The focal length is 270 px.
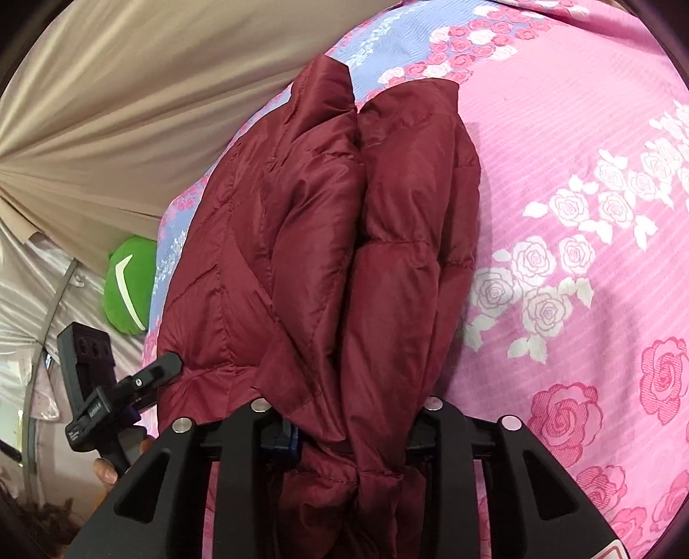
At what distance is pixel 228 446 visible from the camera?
57mm

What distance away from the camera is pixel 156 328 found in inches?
26.76

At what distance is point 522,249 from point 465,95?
0.177 m

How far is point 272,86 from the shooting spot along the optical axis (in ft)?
1.503

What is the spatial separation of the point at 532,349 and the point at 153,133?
0.772 metres

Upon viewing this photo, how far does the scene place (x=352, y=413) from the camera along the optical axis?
0.220ft

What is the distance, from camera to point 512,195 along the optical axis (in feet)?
0.413

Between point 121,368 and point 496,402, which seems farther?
point 121,368

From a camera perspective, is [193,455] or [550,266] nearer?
[193,455]

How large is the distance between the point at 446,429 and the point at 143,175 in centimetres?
86.1

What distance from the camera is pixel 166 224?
668 millimetres

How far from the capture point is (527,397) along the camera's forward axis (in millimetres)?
91

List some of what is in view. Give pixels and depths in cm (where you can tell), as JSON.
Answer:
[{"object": "jacket", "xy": [344, 223]}, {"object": "bedsheet", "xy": [581, 214]}, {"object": "beige curtain", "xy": [150, 86]}, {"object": "green plush", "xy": [128, 293], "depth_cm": 72.1}]

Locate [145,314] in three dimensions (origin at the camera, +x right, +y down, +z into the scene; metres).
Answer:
(-0.718, 0.087, 0.759)

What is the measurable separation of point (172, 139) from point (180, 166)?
0.101 m

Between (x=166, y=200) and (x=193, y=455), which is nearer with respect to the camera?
(x=193, y=455)

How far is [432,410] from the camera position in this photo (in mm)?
78

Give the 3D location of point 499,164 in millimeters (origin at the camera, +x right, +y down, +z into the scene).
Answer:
(100, -82, 138)
